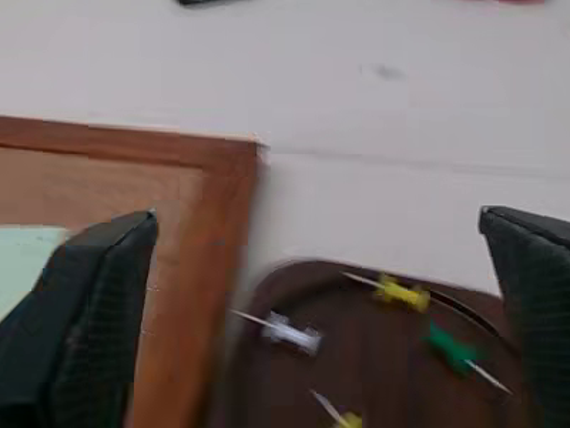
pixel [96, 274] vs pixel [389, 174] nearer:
pixel [96, 274]
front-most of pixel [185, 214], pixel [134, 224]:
pixel [134, 224]
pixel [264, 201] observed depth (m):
0.216
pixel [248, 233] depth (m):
0.201
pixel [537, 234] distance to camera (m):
0.084
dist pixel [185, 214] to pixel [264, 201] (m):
0.035
